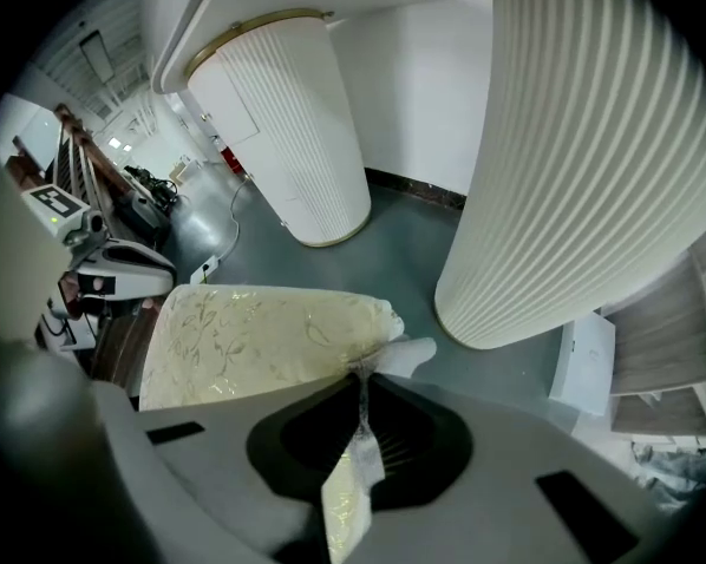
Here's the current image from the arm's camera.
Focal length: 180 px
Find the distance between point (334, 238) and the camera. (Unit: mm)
709
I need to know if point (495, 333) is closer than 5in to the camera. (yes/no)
no
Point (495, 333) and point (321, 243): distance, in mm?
660
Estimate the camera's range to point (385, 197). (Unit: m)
0.806
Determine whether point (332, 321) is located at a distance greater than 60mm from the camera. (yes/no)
yes
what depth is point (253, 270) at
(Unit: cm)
80.2
